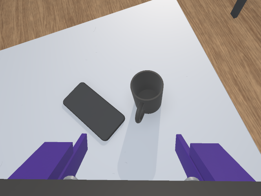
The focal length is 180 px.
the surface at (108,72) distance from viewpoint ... 0.477 m.
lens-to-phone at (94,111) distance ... 0.435 m.
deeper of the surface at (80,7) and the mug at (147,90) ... The surface at (80,7).
